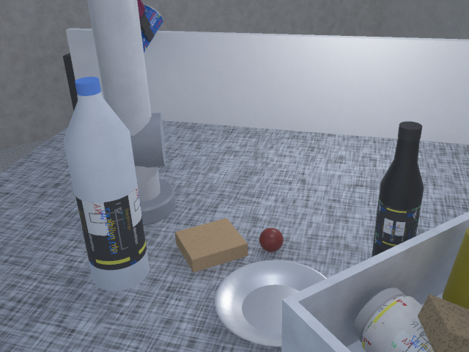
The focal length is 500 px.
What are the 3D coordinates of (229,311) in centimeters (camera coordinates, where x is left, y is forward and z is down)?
(0.7, 67.9, 18.5)

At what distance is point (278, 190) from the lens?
3.251ft

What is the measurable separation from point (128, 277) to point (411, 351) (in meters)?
0.41

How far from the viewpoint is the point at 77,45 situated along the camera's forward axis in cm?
130.7

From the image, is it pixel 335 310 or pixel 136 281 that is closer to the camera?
pixel 335 310

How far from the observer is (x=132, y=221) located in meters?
0.71

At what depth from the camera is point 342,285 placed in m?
0.57

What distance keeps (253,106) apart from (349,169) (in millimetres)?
319

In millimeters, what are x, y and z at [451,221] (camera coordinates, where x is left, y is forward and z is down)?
(-289, 662, 61)

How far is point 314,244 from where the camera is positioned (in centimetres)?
82.8

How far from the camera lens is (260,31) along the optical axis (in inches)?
150.34

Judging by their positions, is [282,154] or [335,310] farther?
[282,154]

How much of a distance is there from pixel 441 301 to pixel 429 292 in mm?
182

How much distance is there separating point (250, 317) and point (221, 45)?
729 millimetres

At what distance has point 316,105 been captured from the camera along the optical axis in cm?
120.5

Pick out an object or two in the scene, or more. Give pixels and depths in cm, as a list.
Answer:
- box (211, 244): 79.4 cm
- jar (391, 324): 53.5 cm

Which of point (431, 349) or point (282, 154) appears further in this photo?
point (282, 154)

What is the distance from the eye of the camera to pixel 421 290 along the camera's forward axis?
675mm
